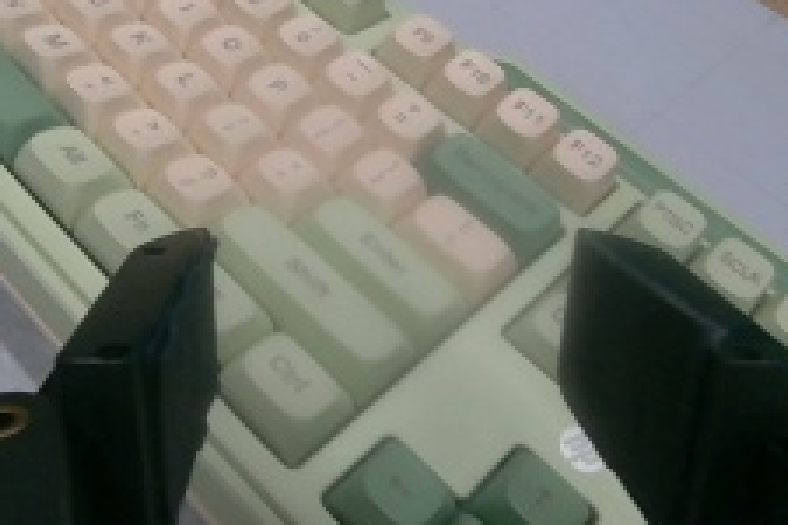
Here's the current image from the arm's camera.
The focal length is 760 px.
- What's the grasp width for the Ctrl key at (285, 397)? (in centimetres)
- 2.2 centimetres or so.
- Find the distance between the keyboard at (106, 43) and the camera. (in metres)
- That's 0.196 metres.
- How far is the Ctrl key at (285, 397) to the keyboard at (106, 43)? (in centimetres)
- Estimated: 10.9 centimetres.
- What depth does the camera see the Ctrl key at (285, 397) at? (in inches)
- It's about 5.6 inches away.
